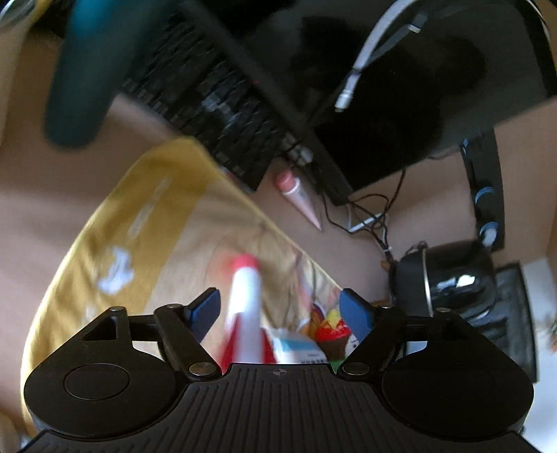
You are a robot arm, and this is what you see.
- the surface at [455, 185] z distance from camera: 48 cm
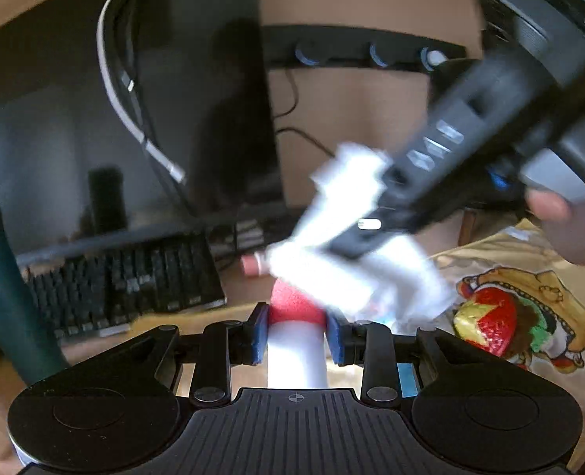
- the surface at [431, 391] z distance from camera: 6 cm
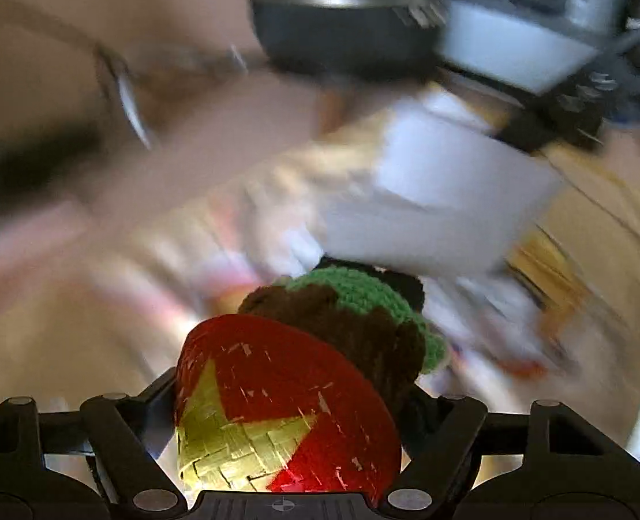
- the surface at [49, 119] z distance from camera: 38 cm
